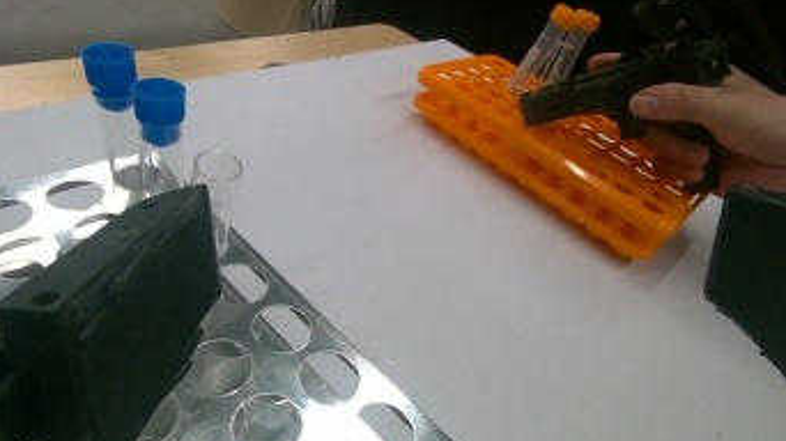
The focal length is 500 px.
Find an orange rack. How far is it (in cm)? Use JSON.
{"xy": [587, 171], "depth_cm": 36.6}
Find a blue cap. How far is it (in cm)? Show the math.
Location: (109, 56)
Edges: (106, 41), (113, 100)
Span in pixels = sqrt((113 - 106)**2 + (100 - 41)**2) = 59 px
Actual span ~ 2.1 cm
Distance = focal length * actual span / span in pixels = 500 * 2.1 / 59 = 17.8 cm
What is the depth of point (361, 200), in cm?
34.8
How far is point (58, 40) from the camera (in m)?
1.68
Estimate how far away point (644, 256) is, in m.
0.35
